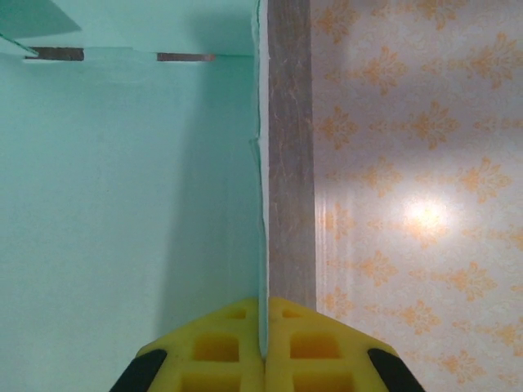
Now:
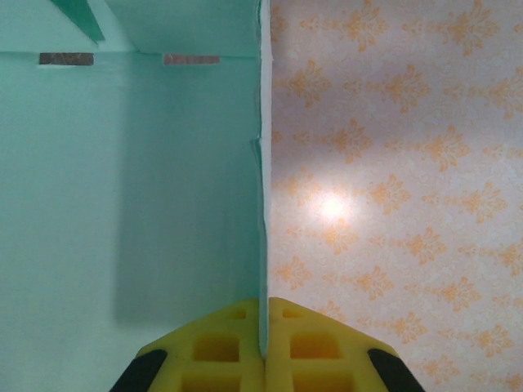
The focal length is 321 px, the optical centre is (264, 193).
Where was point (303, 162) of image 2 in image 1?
[382, 151]
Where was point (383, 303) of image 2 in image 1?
[484, 305]
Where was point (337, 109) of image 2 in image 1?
[415, 92]
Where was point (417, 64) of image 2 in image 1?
[509, 32]
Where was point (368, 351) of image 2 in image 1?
on the gripper
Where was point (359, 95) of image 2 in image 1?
[440, 75]
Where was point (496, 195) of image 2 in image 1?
out of view
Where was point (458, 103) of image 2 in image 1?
out of view
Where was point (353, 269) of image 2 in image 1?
[444, 264]
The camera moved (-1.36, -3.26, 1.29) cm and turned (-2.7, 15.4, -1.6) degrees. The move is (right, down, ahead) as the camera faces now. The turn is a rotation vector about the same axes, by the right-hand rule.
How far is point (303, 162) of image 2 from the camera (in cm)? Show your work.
Same point in image 1: (382, 151)
Lens distortion: small
Without the rotation = (382, 151) rotated by (2.7, -15.4, 1.6) degrees = (293, 140)
Shift in y = 140 - 162 = -22 px
Pixels from centre = 140 - 193 = -53 px
Depth = (focal length * move down - pixels from centre * move ahead) / shift = (321 * (-3.26) - (-53) * 1.29) / (-22) = (-1046.46 - (-68.37)) / (-22) = -978.09 / (-22) = 44.5 cm
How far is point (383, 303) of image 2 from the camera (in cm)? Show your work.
Same point in image 1: (484, 305)
Lens distortion: small
Without the rotation = (484, 305) rotated by (2.7, -15.4, 1.6) degrees = (370, 280)
Shift in y = 280 - 303 = -23 px
Pixels from centre = 280 - 193 = 87 px
Depth = (focal length * move down - pixels from centre * move ahead) / shift = (321 * (-3.26) - 87 * 1.29) / (-23) = (-1046.46 - 112.23) / (-23) = -1158.69 / (-23) = 50.4 cm
